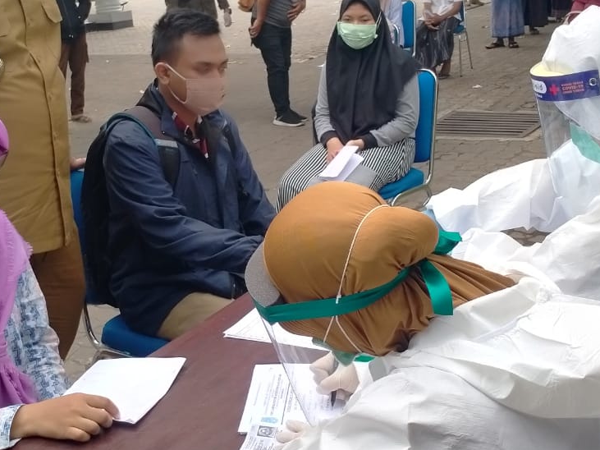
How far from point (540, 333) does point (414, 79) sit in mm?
3254

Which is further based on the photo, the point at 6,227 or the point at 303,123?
the point at 303,123

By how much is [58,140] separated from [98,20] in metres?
14.5

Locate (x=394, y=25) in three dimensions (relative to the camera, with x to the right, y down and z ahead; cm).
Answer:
(81, -172, 758)

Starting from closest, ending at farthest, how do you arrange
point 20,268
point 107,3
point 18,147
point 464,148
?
point 20,268 < point 18,147 < point 464,148 < point 107,3

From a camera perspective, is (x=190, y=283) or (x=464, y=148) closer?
(x=190, y=283)

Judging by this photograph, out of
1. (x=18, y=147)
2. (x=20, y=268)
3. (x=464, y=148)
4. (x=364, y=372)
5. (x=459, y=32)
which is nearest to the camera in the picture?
(x=364, y=372)

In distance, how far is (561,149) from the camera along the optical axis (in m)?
2.70

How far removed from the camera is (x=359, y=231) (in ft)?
4.04

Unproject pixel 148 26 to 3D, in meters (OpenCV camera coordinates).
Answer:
(-2.91, -3.82, 16.70)

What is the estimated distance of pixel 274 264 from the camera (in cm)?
129

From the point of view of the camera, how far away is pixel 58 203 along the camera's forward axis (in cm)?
255

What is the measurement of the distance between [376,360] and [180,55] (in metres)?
1.52

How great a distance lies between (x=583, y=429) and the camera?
4.29ft

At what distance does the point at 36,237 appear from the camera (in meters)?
2.49

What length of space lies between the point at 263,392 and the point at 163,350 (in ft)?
1.10

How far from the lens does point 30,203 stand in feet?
8.10

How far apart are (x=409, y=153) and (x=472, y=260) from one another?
9.05 ft

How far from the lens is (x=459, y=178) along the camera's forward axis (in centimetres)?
587

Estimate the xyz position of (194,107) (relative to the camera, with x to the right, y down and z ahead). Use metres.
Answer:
(-0.33, -0.37, 2.74)

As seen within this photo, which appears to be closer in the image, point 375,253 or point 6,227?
point 375,253

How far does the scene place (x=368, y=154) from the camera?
4.27m

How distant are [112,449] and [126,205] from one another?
3.64 feet
